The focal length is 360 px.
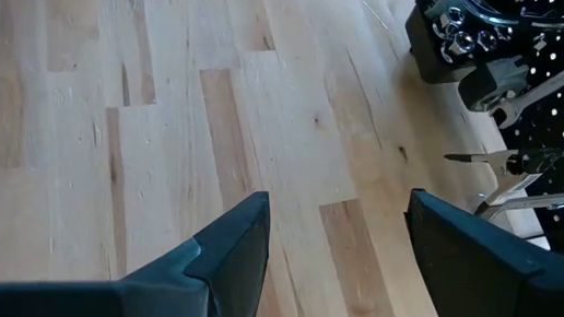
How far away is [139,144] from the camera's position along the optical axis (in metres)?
0.32

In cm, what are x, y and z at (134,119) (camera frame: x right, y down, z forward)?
(-13.3, -3.6, 33.0)

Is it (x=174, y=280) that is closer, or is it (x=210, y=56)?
(x=174, y=280)

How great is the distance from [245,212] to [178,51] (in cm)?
31.6

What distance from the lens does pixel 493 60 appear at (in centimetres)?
32.2

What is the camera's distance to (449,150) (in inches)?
15.83

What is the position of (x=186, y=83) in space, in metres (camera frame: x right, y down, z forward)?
(-0.094, -0.074, 0.355)

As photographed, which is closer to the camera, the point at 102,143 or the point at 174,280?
the point at 174,280

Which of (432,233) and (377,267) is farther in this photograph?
(377,267)

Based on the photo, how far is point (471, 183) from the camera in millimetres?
393

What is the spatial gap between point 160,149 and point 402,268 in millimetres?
253

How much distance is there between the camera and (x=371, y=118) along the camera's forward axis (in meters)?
0.39

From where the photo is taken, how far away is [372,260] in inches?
13.16

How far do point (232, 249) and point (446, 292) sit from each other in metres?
0.05

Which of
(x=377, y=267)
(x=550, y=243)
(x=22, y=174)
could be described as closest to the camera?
(x=22, y=174)

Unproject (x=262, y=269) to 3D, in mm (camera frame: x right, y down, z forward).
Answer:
(-5, 30, 97)

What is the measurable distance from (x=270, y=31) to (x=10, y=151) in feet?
0.88

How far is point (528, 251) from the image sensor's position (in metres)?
0.06

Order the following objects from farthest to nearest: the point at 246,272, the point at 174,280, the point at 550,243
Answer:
the point at 550,243, the point at 246,272, the point at 174,280

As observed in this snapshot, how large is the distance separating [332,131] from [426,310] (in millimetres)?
196

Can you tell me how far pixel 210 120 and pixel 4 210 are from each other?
0.565ft

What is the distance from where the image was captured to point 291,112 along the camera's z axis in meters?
0.37

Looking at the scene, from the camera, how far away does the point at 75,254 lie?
28.3 cm
